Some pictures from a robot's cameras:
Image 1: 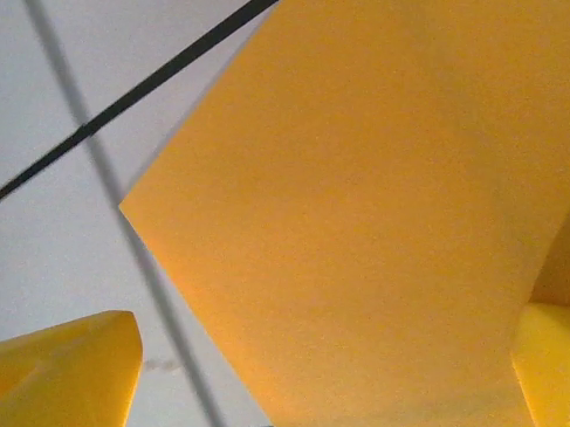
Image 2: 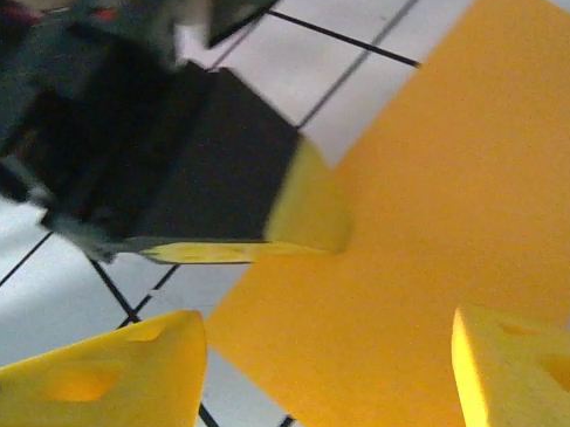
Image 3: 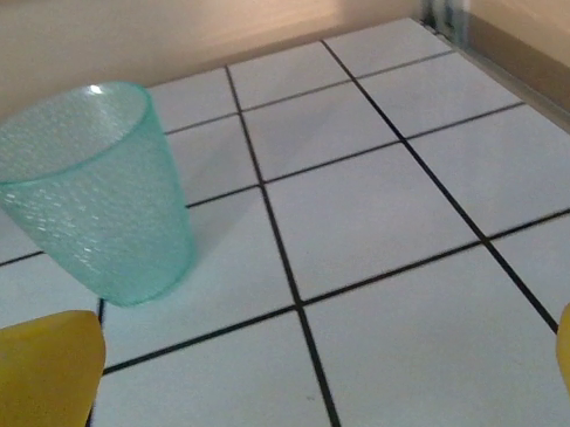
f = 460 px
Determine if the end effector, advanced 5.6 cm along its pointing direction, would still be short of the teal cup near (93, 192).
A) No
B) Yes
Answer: B
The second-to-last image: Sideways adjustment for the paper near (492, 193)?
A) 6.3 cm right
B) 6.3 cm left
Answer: A
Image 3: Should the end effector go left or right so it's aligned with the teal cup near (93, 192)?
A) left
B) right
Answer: A
